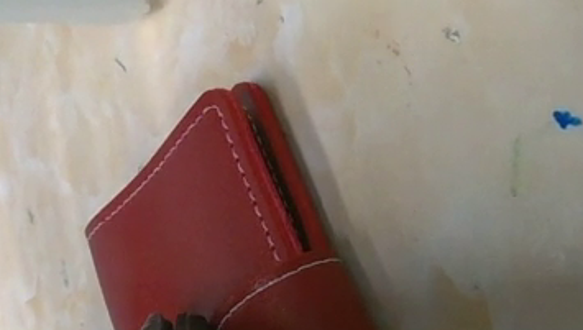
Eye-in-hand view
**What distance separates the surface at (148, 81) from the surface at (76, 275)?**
9.0 cm.

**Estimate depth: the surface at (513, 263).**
10.5 cm.

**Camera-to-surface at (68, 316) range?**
25.3 cm.

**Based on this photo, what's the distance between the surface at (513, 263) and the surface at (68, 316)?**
19.2 cm.

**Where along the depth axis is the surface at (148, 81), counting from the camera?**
18.6 cm.

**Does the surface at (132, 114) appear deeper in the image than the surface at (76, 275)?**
No.

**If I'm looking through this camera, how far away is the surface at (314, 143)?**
13.6 cm.

